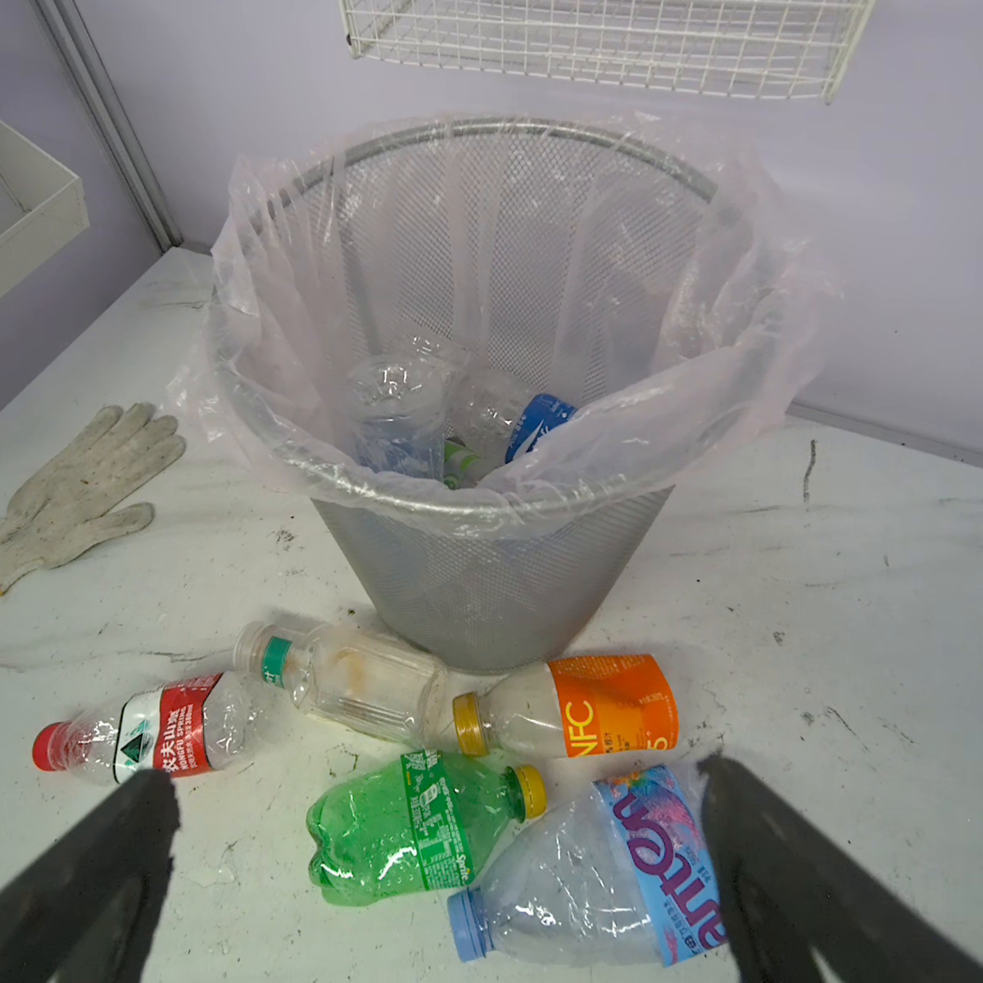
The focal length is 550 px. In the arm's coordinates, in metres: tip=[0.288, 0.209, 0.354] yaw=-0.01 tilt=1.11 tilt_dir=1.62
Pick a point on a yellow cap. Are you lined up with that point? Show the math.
Yellow cap: pixel (468, 725)
Spot straight below the gripper: (477, 876)
Error right in the picture ≈ -0.002 m
Error up in the picture ≈ 0.080 m
Picture right, in the arm's axes = (cos(yaw), sin(yaw)) = (cos(-0.01), sin(-0.01)) = (1.000, -0.010)
Picture up, in the arm's axes = (-sin(yaw), cos(yaw)) = (0.010, 1.000)
Move = error right × picture right + error up × picture up = -0.002 × (1.000, -0.010) + 0.080 × (0.010, 1.000) = (-0.001, 0.080) m
Target = tip + move = (0.288, 0.209) + (-0.001, 0.080) = (0.287, 0.289) m
Length of the move = √((-0.001)² + 0.080²) = 0.080 m
Lined up (within 0.02 m)? 0.080 ≥ 0.02, so no
